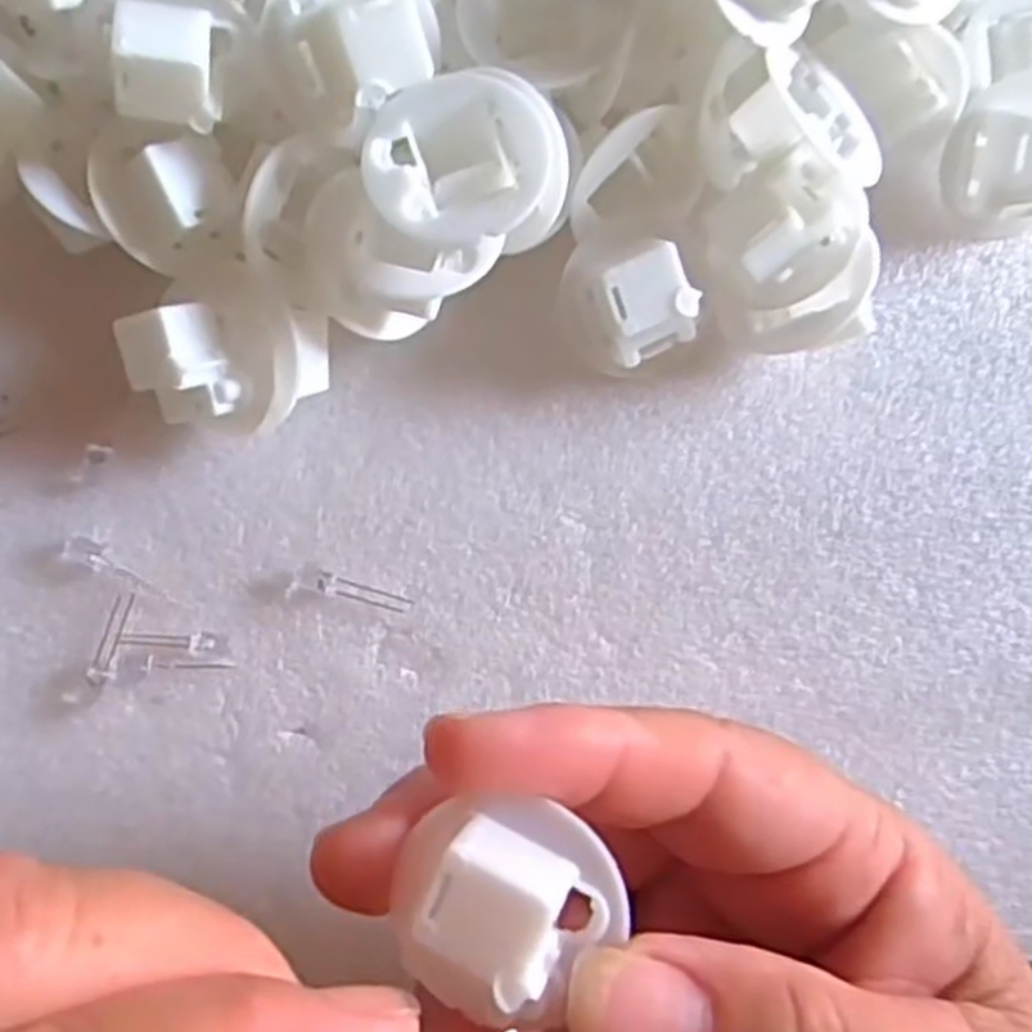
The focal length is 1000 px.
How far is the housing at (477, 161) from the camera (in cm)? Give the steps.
Edges: (359, 165), (570, 165)
Physical size ~ 3.9 cm
Size in the image = 570 - 359 = 211 px
Distance from the camera = focal length * physical size / size in the image = 1000 * 3.9 / 211 = 18.5 cm
